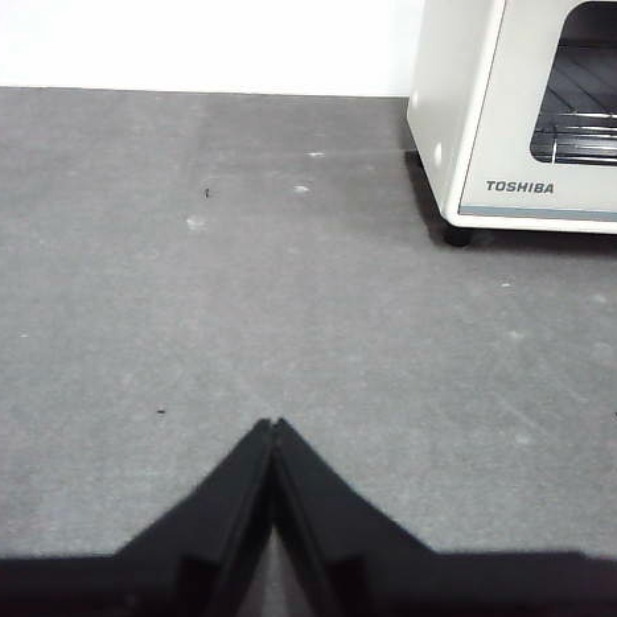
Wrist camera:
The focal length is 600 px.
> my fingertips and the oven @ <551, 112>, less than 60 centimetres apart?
Yes.
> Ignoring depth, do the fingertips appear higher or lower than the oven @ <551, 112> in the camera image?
Lower.
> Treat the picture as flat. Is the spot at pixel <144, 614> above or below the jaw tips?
Below.
